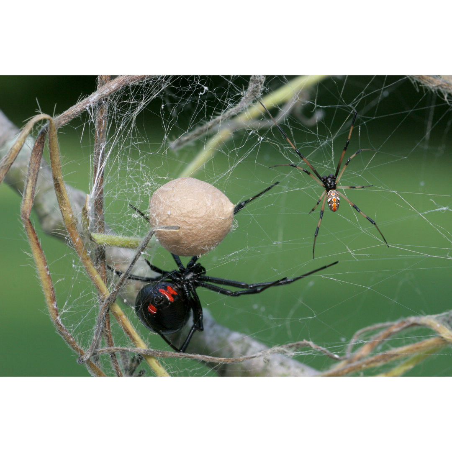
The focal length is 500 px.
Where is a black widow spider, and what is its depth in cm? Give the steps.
Pixel: (185, 299)
Endpoints: (136, 306), (337, 263)
Size in the image = √((337 - 136)² + (306 - 263)²) = 206 px
Actual size ≈ 3.2 cm
Depth = focal length × actual size / size in the image = 500 × 3.2 / 206 = 7.8 cm
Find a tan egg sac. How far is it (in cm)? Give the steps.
Pixel: (191, 216)
Endpoints: (150, 204), (230, 227)
Size in the image = √((230 - 150)² + (227 - 204)²) = 83 px
Actual size ≈ 1.1 cm
Depth = focal length × actual size / size in the image = 500 × 1.1 / 83 = 6.6 cm
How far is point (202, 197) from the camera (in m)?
0.063
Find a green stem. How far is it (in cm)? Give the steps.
Pixel: (250, 114)
Endpoints: (180, 174), (327, 75)
Size in the image = √((327 - 180)² + (174 - 75)²) = 177 px
Actual size ≈ 2.8 cm
Depth = focal length × actual size / size in the image = 500 × 2.8 / 177 = 7.9 cm
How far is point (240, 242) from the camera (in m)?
0.078
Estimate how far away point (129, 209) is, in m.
0.075
